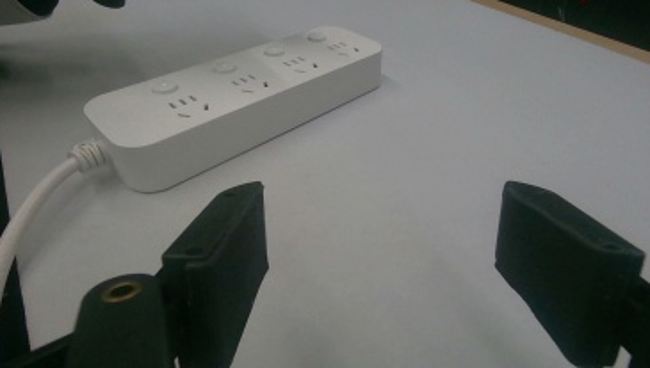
Query: Pixel (504, 80) is how far from the camera, in cm?
Result: 32
Query: Is pixel (453, 239) further away from the camera than pixel (627, 175)?
Result: Nope
Query: Distance of pixel (9, 253) from the lens, in cm?
Result: 16
Query: For this image, determine the depth of pixel (371, 203). I need it in cm.
Result: 21
Query: Which is at a greater distance from the camera, pixel (408, 169) or pixel (463, 342)?
Result: pixel (408, 169)
Query: What's the length of the vector from pixel (408, 169) to pixel (463, 342), in cm?
Result: 11
